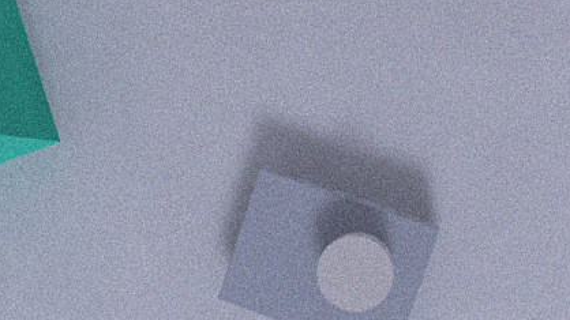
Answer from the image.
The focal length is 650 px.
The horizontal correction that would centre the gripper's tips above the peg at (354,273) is 1.4 cm.
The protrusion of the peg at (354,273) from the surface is 1.8 cm.
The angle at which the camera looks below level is 79°.
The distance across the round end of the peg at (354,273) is 3.1 cm.
